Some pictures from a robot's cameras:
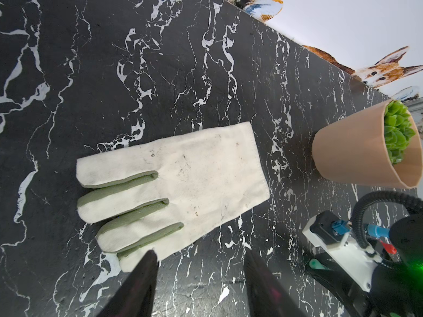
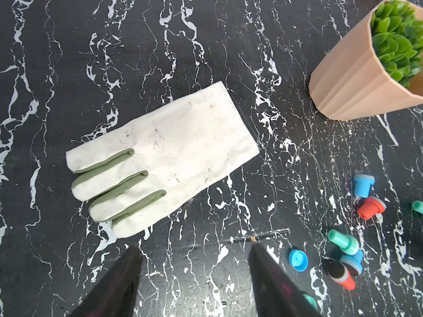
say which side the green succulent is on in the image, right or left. right
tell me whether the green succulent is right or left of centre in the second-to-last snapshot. right
